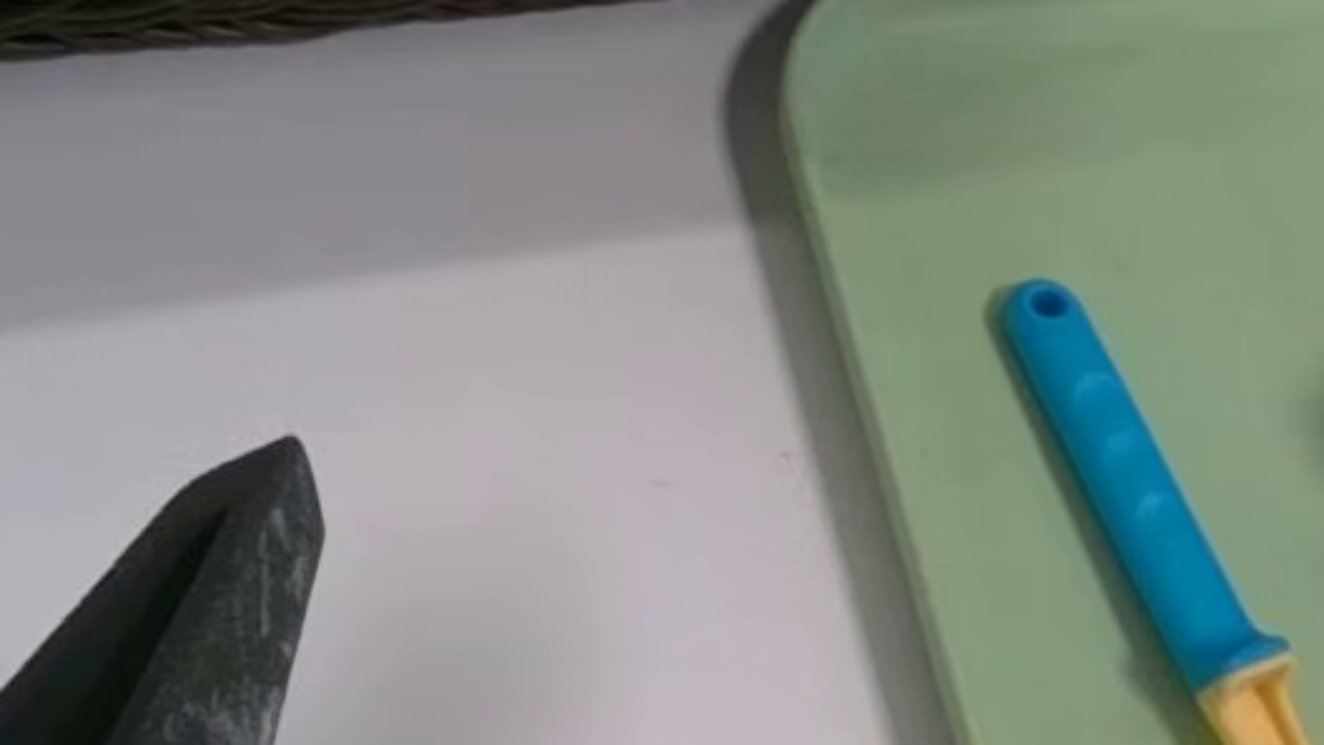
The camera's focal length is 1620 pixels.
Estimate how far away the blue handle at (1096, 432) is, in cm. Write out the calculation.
Physical size ≈ 7.5 cm
Edges: (1012, 289), (1237, 669)
Apparent size = √((1237 - 1012)² + (669 - 289)²) = 442 px
Depth = focal length · physical size / apparent size = 1620 · 7.5 / 442 = 27.5 cm
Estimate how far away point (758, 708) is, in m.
0.256
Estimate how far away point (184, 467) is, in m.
0.253
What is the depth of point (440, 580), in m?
0.254
